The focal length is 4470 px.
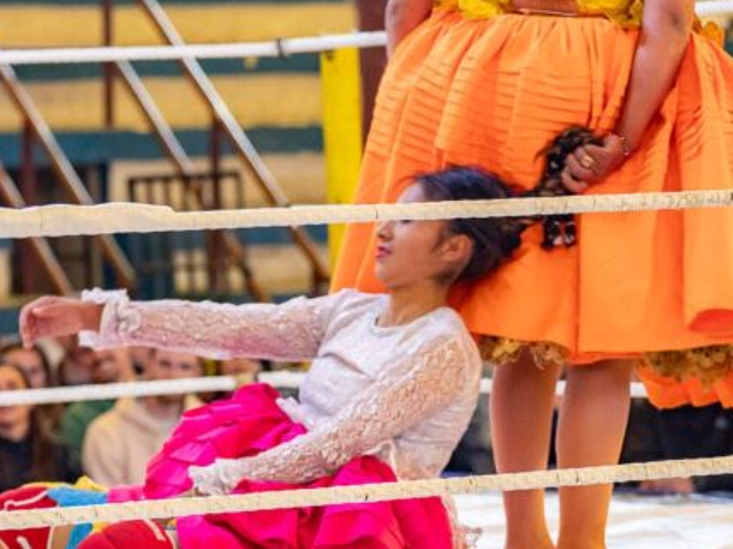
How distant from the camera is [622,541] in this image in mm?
6190

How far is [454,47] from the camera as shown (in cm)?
514

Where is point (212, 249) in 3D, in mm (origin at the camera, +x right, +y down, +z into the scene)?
(-430, -69, 12446)

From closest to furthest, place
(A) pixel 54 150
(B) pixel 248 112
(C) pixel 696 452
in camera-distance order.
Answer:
(C) pixel 696 452, (A) pixel 54 150, (B) pixel 248 112

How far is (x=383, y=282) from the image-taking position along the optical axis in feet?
16.3

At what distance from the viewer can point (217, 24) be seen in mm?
15644

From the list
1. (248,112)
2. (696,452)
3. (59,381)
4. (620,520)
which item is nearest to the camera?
(620,520)

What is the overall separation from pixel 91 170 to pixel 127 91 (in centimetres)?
30

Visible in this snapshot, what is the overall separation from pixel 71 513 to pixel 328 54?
5.32 meters

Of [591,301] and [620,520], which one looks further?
[620,520]

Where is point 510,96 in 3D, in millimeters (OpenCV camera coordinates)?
(163, -201, 5047)

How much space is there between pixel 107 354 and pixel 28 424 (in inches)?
24.2

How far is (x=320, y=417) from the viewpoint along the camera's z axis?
5043 mm

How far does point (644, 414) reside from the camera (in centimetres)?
835

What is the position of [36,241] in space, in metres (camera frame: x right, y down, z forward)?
(-0.91, -0.09, 12.34)

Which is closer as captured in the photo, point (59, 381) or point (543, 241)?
point (543, 241)

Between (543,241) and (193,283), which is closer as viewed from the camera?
(543,241)

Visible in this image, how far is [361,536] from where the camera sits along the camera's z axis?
185 inches

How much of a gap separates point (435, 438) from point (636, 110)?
1.42ft

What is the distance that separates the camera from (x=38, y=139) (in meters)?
13.6

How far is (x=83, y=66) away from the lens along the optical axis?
1484 cm

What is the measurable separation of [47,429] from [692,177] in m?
4.02

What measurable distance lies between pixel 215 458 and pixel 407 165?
440mm
